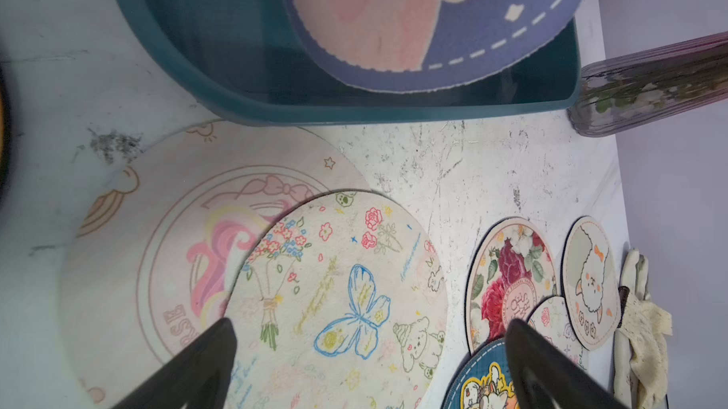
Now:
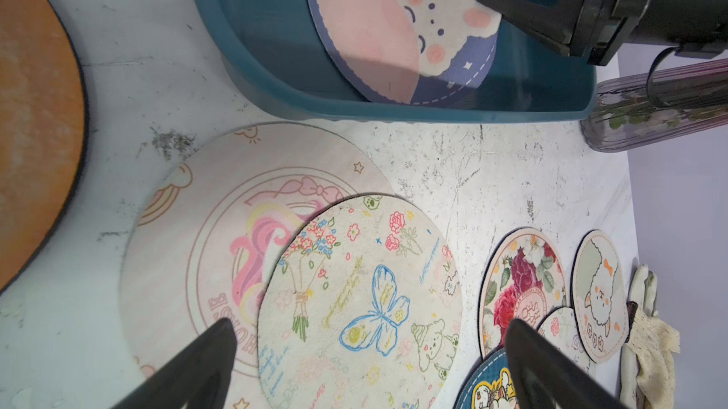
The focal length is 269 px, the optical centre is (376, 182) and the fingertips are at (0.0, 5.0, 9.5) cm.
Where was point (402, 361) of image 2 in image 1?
[384, 363]
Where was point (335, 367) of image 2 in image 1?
[310, 375]
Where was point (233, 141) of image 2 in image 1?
[185, 140]
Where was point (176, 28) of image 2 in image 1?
[111, 20]
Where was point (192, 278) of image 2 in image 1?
[144, 291]
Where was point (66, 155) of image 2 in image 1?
out of view
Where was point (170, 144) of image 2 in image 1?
[112, 146]
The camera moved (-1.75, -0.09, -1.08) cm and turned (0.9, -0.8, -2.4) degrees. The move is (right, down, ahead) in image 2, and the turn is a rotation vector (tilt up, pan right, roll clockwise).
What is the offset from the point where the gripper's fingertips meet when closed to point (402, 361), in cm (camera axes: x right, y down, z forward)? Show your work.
In image 1: (384, 363)
Lens distortion: small
With the camera's turn undone = (384, 363) rotated by (-0.9, 0.8, 2.4) degrees = (380, 370)
Parallax in x = 380 - 402 = -22 px
Pixels from centre = 380 - 376 = 4 px
Depth = (focal length · move right - pixels from centre · move ahead) / parallax = (269 · (-1.75) - 4 · (-1.08)) / (-22) = (-470.75 - (-4.32)) / (-22) = -466.43 / (-22) = 21.2 cm
Right of the camera ≈ 2.1 cm
Down from the camera ≈ 13.3 cm
Offset = (right, down, depth) - fingertips = (2.1, 13.3, 21.2) - (0.0, 5.0, 9.5) = (2.1, 8.3, 11.7) cm
Between the fingers? no
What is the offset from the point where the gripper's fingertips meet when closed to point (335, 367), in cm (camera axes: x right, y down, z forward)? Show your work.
In image 1: (310, 375)
Lens distortion: small
With the camera's turn undone = (310, 375) rotated by (-0.9, 0.8, 2.4) degrees = (305, 378)
Parallax in x = 305 - 335 = -30 px
Pixels from centre = 305 - 376 = -71 px
Depth = (focal length · move right - pixels from centre · move ahead) / parallax = (269 · (-1.75) - (-71) · (-1.08)) / (-30) = (-470.75 - 76.68) / (-30) = -547.43 / (-30) = 18.2 cm
Right of the camera ≈ -2.8 cm
Down from the camera ≈ 11.7 cm
Offset = (right, down, depth) - fingertips = (-2.8, 11.7, 18.2) - (0.0, 5.0, 9.5) = (-2.8, 6.7, 8.7) cm
Between the fingers? no
